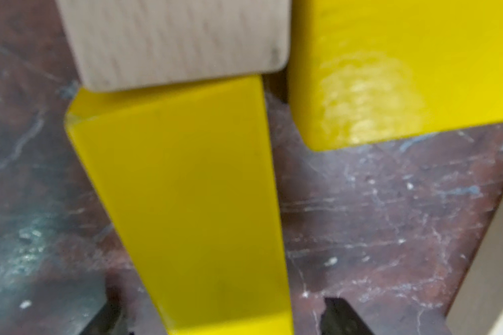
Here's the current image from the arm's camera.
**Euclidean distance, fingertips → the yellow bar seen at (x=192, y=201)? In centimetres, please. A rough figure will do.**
5

